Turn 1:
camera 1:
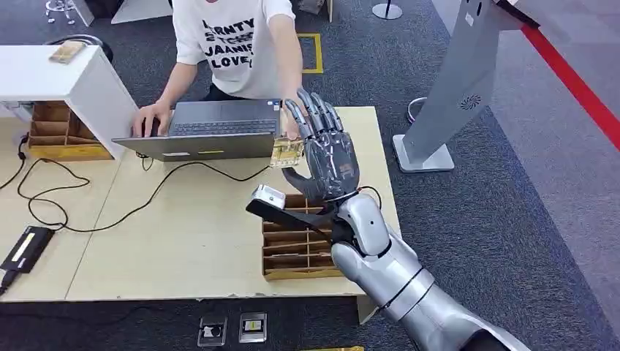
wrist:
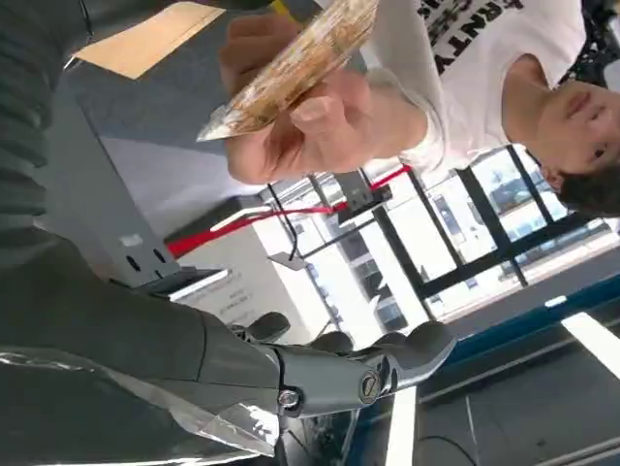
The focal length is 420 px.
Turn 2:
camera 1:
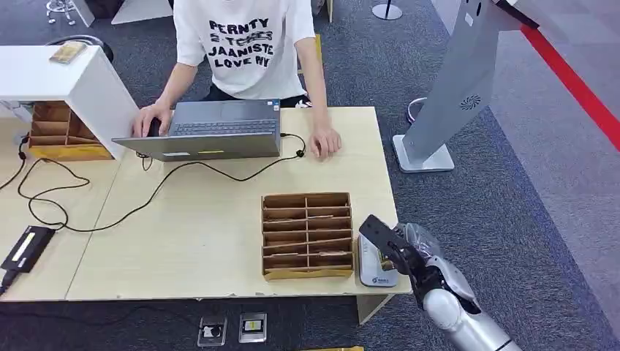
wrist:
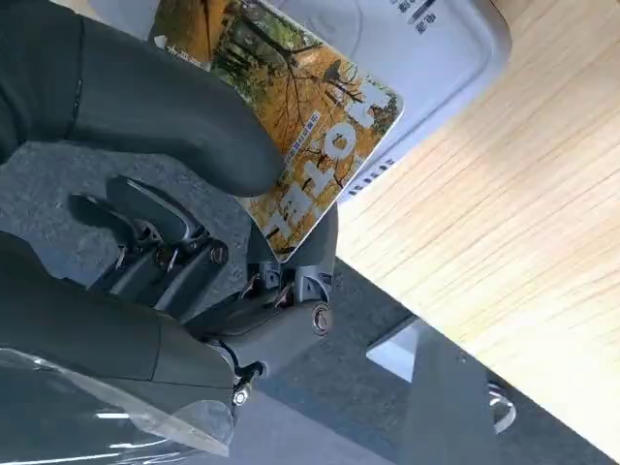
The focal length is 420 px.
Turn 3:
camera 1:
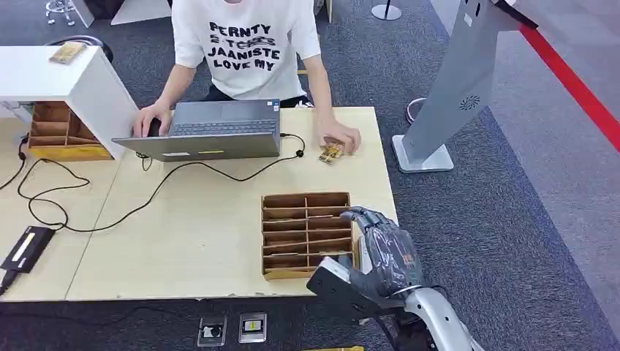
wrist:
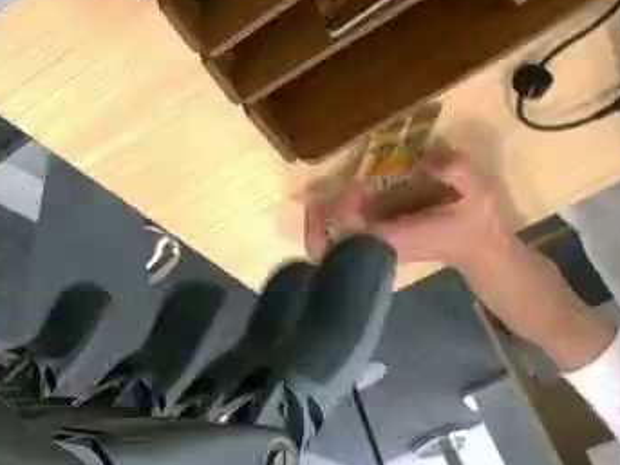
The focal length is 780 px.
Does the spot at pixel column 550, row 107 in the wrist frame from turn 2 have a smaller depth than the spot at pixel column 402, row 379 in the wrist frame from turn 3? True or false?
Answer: true
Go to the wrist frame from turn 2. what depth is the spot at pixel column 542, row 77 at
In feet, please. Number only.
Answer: 0.5
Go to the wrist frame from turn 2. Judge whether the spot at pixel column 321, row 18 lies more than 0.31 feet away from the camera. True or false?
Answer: true
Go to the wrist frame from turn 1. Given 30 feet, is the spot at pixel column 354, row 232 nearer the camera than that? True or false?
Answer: true
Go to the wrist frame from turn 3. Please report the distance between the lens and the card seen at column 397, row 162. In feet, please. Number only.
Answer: 1.9
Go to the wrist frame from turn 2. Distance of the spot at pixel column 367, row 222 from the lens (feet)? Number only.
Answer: 0.7
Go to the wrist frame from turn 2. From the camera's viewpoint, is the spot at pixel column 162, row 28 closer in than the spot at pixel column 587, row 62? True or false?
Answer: true
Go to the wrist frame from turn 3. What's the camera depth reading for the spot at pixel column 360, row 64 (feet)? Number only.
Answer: 1.0
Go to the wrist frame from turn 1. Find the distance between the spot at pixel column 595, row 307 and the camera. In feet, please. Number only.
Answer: 11.4
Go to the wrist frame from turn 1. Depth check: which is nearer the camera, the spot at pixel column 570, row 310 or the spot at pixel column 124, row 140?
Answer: spot at pixel column 124, row 140
